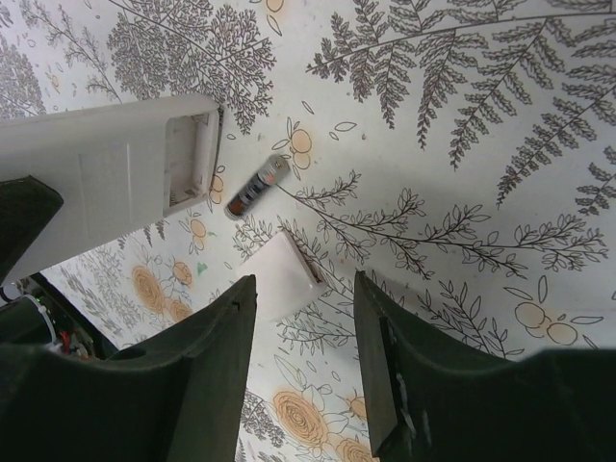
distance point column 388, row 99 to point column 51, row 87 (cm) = 26
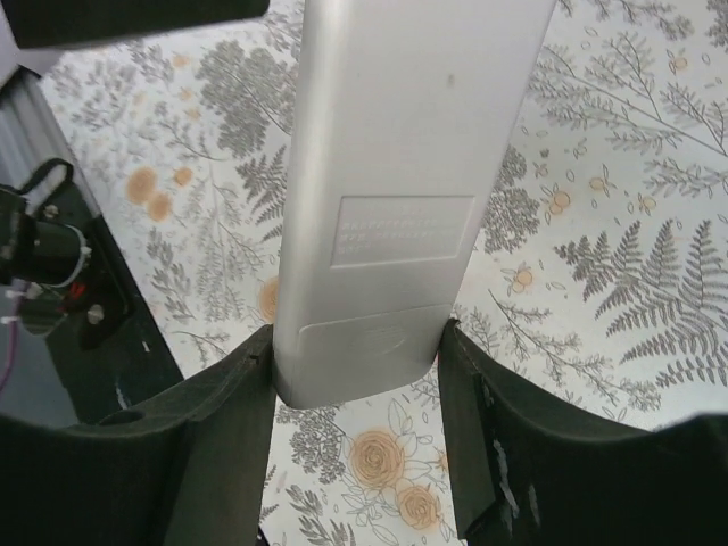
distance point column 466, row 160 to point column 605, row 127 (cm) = 25
